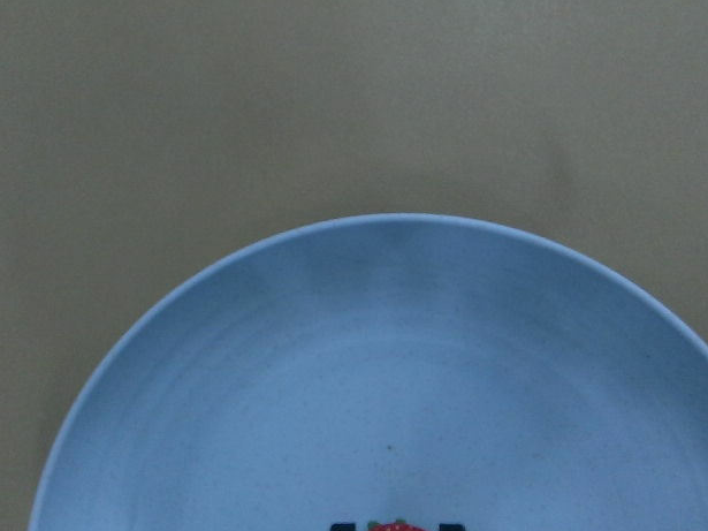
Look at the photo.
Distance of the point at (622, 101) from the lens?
18.1 centimeters
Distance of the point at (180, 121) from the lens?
19.2 centimeters
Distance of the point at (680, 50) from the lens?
18.1 centimeters
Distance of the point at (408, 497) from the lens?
17.7 centimeters
